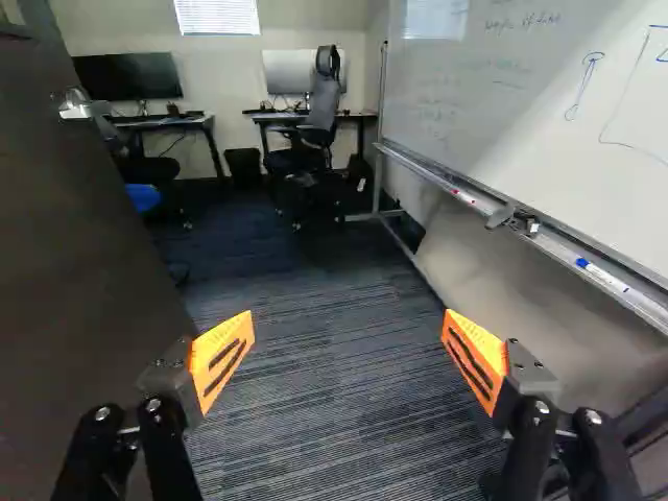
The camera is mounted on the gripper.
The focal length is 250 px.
Tell me the distance between the dark door panel seen at <74, 283> and the whiteboard seen at <522, 116>.
Answer: 121.5cm
How far would I have to move to get from the spot at pixel <429, 288> to the spot at pixel <170, 323> in a straight line?
Answer: 132.5cm or so.
i need the depth for the dark door panel seen at <74, 283>
Answer: It's roughly 49.1cm from the lens.
Estimate the camera's range to the whiteboard seen at <522, 116>.
Answer: About 74.2cm from the camera.
